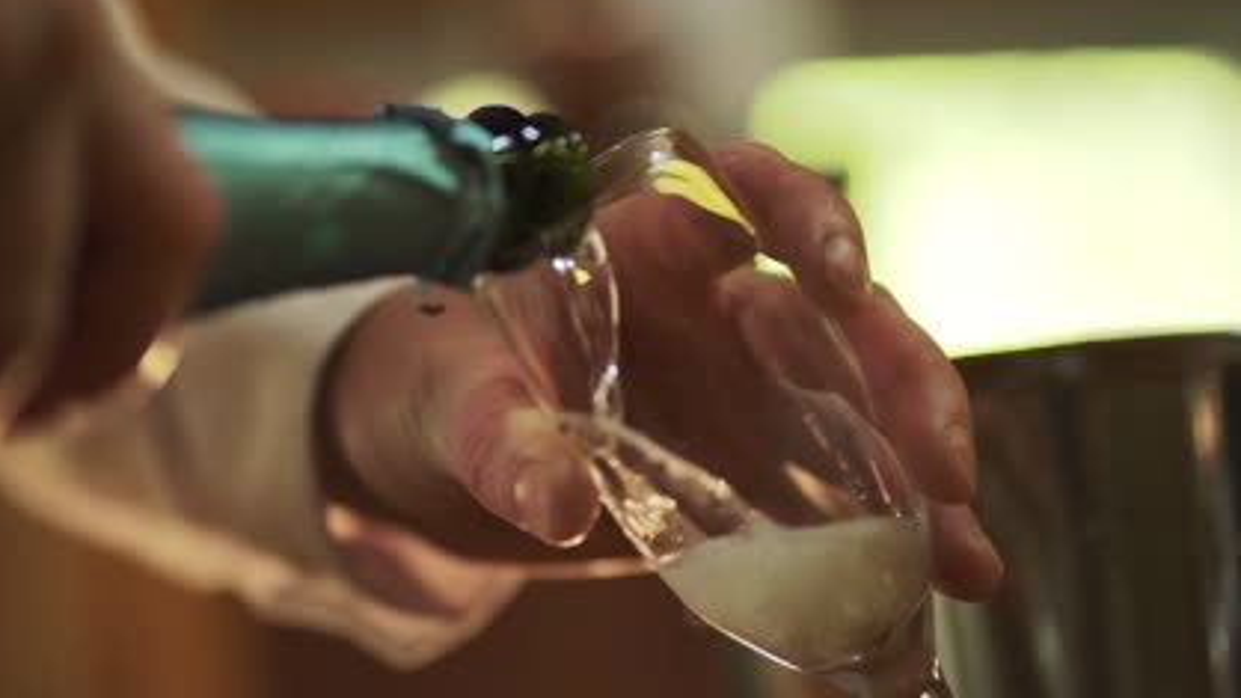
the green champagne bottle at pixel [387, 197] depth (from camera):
0.732 metres
